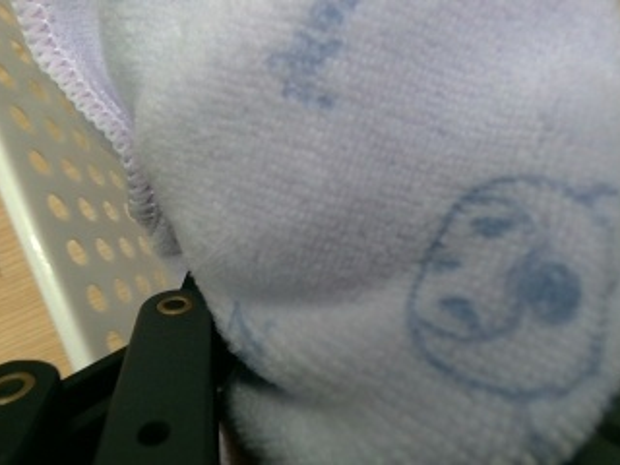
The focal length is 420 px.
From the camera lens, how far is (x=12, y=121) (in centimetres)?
11.7

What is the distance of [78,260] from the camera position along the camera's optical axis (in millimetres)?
121

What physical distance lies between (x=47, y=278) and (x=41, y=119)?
0.06 metres

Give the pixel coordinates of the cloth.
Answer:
(371,223)

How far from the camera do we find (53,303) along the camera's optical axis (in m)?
0.11

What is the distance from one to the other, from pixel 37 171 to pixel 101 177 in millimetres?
36

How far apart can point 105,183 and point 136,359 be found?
0.362 feet

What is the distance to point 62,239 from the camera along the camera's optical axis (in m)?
0.12

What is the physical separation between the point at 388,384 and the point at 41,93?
14.8cm

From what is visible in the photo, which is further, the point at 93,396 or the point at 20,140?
the point at 20,140

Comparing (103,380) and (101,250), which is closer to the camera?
(103,380)

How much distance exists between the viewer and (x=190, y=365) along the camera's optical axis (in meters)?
0.07

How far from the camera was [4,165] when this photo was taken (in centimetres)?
10.8

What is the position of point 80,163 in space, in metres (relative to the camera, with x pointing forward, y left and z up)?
(0.145, 0.083, 0.025)

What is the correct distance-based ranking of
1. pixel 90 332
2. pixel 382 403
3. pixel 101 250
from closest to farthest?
pixel 382 403
pixel 90 332
pixel 101 250

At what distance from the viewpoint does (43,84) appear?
0.14 metres

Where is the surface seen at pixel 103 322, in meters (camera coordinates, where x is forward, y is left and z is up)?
(0.120, 0.062, -0.027)

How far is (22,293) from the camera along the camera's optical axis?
0.19m
